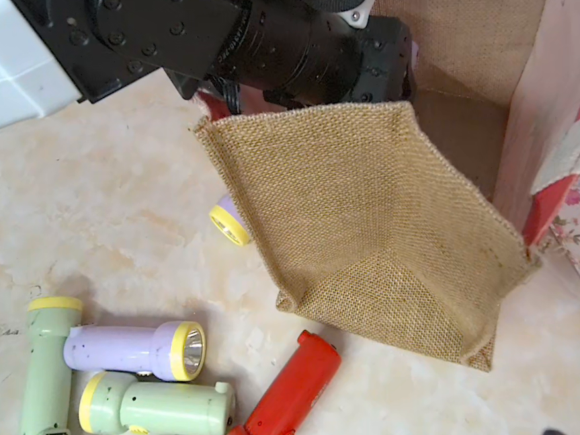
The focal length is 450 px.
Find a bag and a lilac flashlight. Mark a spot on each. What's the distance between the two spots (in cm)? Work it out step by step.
Bag: pixel (361, 186), depth ≈ 24.1 cm
Lilac flashlight: pixel (164, 351), depth ≈ 37.5 cm
Difference in the image plane ≈ 19.2 cm
Depth difference = 37.5 - 24.1 = 13.4 cm
Distance = √(difference in the image plane² + depth difference²) = √(19.2² + 13.4²) = 23.4 cm
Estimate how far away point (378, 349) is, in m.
0.391
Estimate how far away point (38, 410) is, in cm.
38.2
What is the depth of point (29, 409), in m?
0.382
